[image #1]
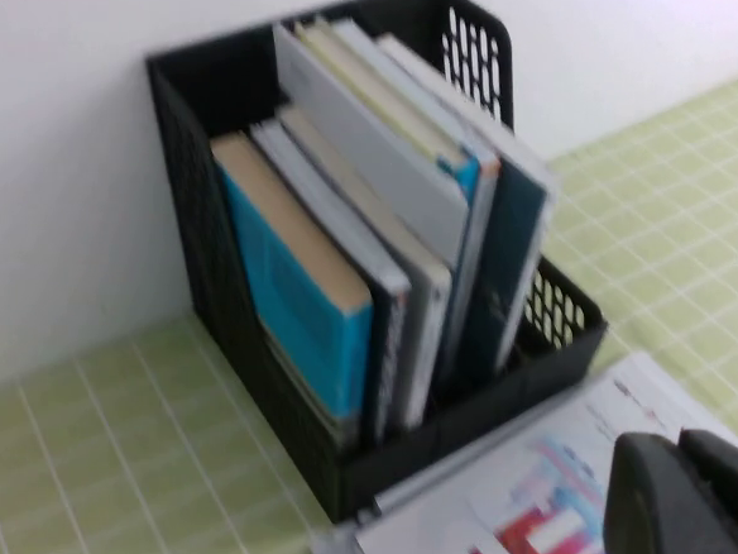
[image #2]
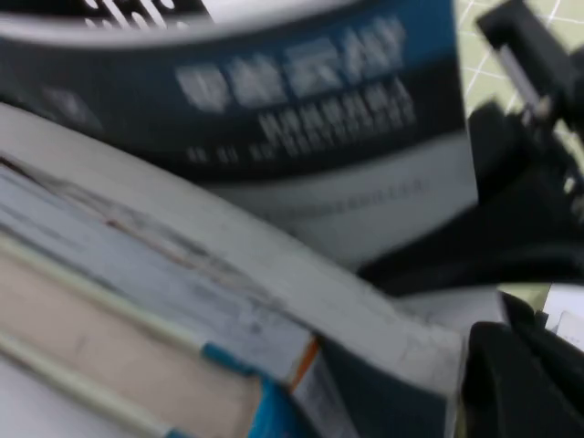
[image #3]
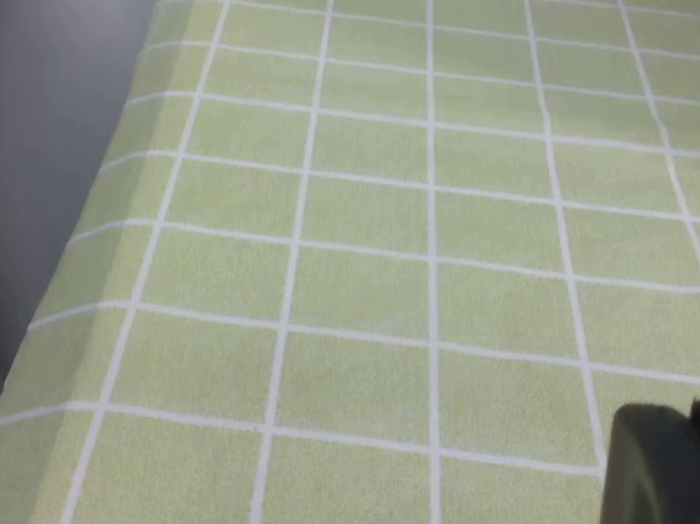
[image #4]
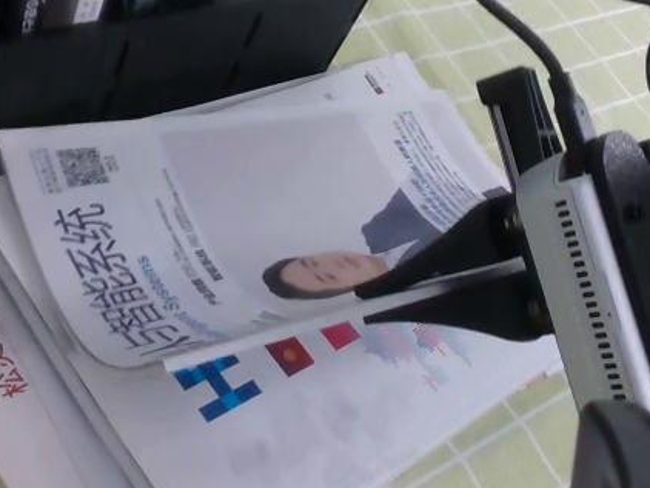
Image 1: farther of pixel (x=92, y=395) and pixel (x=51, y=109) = Pixel (x=92, y=395).
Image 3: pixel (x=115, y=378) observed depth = 0.270 meters.
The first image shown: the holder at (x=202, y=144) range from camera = 0.478 meters.
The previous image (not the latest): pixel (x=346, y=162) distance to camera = 0.355 meters.
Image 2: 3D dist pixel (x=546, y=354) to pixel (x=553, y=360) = 0.002 meters.
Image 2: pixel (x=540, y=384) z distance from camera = 0.088 meters.
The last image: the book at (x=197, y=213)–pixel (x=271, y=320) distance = 0.077 meters.
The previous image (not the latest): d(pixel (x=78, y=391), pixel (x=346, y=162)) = 0.137 meters.
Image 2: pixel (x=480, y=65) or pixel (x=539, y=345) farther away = Pixel (x=480, y=65).
